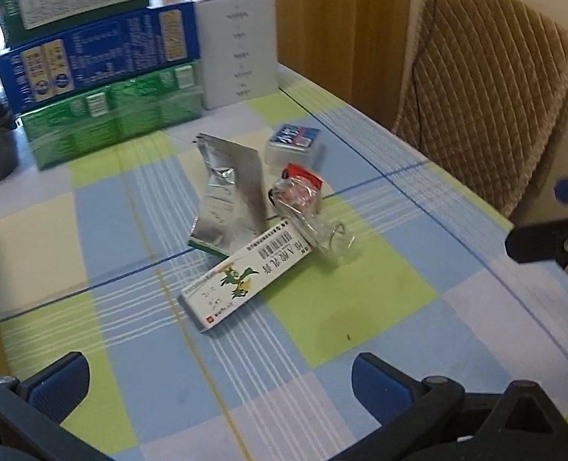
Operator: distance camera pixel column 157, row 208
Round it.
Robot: About 45 cm from the camera.
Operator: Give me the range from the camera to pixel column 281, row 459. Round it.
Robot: Estimated at 25 cm.
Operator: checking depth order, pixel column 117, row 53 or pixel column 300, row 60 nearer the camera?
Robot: Pixel column 117, row 53 is closer to the camera.
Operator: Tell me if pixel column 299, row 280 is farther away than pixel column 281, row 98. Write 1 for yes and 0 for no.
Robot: 0
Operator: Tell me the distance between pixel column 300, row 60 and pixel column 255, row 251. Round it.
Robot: About 66 cm, straight-line.
